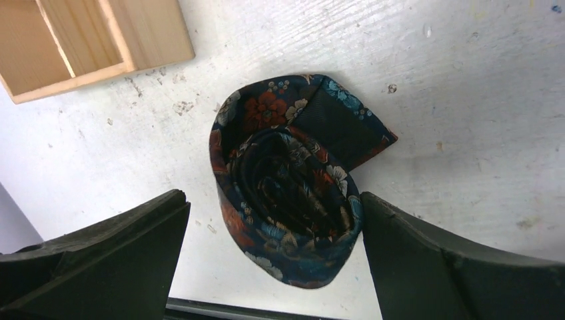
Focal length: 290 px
| fingers to the wooden box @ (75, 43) forward along the gripper's pointing direction | 11.7 centimeters |
| L/R of the wooden box w.r.t. gripper | Left |
